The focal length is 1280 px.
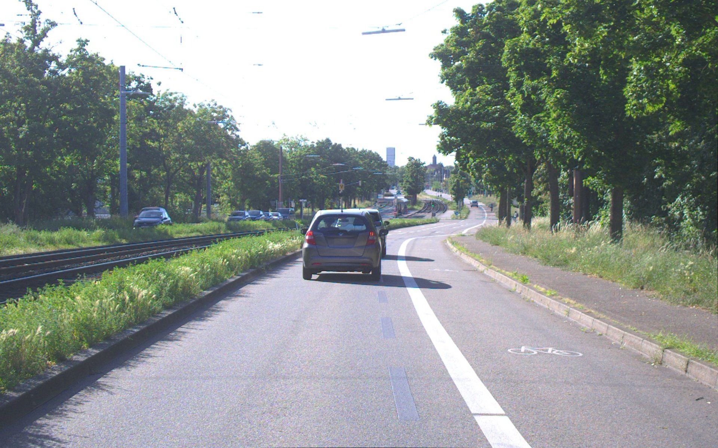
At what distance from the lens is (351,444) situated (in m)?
8.22

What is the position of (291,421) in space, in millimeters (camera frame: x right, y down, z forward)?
(-456, 1417, 9039)

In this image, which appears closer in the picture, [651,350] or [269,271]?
[651,350]

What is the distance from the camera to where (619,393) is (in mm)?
10831

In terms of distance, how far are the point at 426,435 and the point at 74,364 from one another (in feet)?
12.5

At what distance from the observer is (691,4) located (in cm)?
1801

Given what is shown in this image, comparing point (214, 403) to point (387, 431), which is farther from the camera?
point (214, 403)

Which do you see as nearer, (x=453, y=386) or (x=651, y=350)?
(x=453, y=386)

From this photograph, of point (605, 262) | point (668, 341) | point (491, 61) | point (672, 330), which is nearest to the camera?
point (668, 341)

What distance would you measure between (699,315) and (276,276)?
12428 millimetres

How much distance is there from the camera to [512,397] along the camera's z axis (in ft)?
34.0

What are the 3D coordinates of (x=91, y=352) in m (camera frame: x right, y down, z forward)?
(-2.47, 1.23, 11.96)

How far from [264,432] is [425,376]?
3214 millimetres

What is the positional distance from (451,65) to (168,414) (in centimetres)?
3298

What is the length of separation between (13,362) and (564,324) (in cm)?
989

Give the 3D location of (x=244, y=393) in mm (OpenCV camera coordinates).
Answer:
(-907, 1394, 10336)

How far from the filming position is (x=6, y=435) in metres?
8.44

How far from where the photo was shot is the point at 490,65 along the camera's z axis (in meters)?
40.5

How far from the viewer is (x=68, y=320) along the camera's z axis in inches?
443

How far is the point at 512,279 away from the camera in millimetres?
29487

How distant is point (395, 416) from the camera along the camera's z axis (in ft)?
30.4

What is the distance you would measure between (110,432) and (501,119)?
117 feet

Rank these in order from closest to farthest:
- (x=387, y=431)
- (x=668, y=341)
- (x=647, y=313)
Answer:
(x=387, y=431) < (x=668, y=341) < (x=647, y=313)
